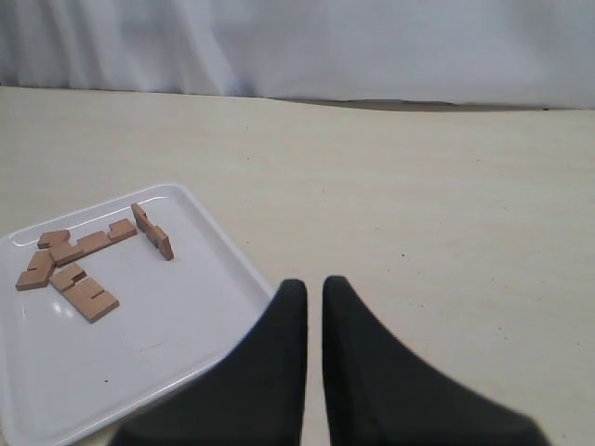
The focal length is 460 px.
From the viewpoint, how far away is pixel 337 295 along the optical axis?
0.103 metres

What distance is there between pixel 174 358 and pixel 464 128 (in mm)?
475

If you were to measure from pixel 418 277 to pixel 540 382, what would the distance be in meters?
0.116

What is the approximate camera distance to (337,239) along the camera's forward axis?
435mm

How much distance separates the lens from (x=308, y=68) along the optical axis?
684 millimetres

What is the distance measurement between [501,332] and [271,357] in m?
0.310

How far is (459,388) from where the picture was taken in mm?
66

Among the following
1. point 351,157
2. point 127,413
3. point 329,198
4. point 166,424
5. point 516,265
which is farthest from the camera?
point 351,157

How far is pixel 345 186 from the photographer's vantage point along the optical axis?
0.512 m

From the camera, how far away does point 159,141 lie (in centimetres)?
62.2

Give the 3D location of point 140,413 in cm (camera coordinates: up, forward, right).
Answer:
(-13.7, 30.1, -10.1)

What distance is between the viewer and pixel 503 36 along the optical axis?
602mm

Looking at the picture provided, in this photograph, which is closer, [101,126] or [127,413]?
[127,413]

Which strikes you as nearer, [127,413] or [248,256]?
[127,413]

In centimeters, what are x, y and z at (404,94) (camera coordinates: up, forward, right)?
(15.9, 66.9, 15.8)

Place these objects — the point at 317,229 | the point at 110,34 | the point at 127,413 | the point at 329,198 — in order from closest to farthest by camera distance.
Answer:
1. the point at 127,413
2. the point at 317,229
3. the point at 329,198
4. the point at 110,34

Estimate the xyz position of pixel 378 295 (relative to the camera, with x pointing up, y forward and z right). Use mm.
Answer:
(-75, 372, 67)

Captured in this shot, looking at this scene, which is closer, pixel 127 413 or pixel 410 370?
pixel 410 370

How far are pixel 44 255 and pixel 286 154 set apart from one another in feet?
0.947

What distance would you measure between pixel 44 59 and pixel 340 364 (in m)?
0.875

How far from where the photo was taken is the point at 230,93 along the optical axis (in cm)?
75.1

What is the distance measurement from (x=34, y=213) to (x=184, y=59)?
355 mm

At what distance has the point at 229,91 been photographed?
749mm
